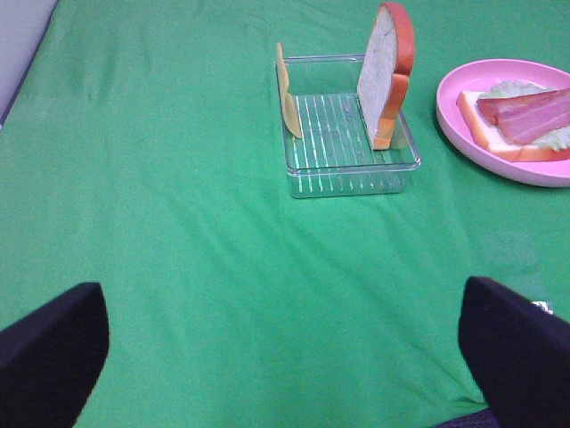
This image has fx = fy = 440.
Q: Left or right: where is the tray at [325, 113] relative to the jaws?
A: right
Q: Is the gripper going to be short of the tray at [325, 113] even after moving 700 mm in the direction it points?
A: no
